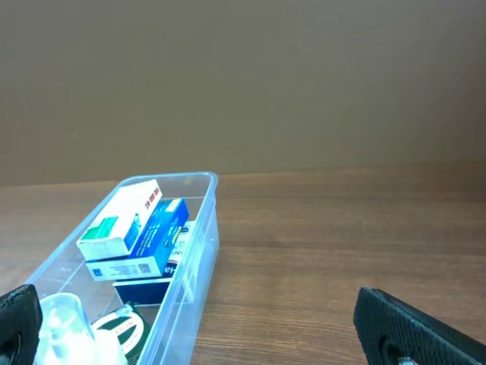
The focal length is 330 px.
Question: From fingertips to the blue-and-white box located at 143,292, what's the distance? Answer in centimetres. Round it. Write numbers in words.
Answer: twenty-seven centimetres

